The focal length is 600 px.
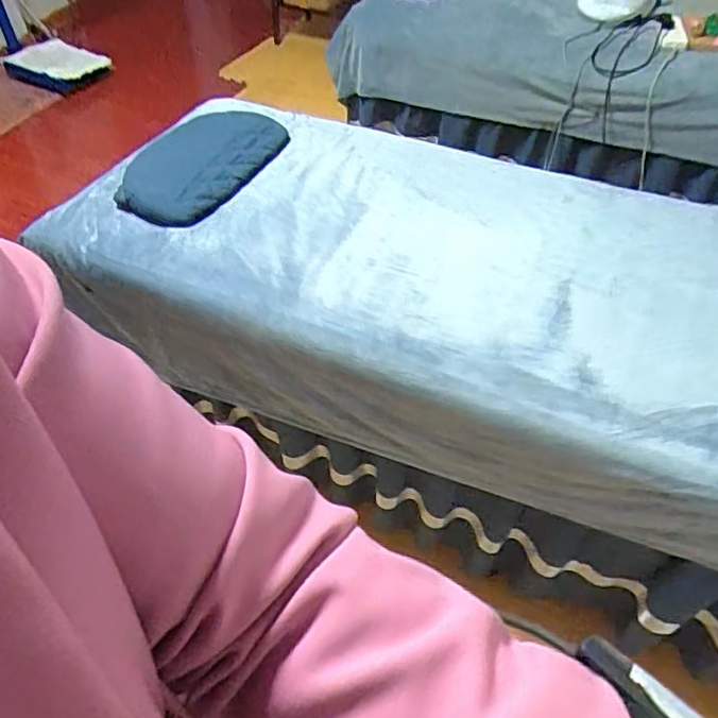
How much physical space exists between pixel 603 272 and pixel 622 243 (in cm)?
10.1

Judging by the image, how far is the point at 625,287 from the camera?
1.067m

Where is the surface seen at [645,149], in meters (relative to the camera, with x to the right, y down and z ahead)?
(0.870, -0.637, 1.814)

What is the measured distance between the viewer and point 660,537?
91.3cm

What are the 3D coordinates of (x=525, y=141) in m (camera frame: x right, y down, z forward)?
(0.554, -0.724, 1.990)

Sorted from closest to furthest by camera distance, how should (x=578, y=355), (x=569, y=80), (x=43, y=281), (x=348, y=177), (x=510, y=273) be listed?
(x=43, y=281)
(x=578, y=355)
(x=510, y=273)
(x=348, y=177)
(x=569, y=80)

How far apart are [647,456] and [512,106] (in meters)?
1.274

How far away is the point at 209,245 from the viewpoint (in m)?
1.095

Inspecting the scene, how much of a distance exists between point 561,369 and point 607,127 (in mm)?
1188

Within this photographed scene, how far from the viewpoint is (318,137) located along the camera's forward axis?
1260 millimetres

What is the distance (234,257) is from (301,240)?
124mm

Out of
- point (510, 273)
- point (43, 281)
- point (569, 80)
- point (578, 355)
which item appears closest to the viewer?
point (43, 281)

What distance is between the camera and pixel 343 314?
987mm

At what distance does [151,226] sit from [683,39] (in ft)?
6.042

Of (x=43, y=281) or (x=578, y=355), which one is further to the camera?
(x=578, y=355)

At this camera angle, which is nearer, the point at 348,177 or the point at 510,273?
the point at 510,273

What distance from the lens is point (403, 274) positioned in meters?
1.069

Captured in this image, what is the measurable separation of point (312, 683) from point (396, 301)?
2.712ft

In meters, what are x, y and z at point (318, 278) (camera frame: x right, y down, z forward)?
(-0.072, -0.142, 1.058)

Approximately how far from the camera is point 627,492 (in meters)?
0.884

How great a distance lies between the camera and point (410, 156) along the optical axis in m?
1.232

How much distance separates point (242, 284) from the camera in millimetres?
1036

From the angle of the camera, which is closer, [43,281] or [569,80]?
[43,281]
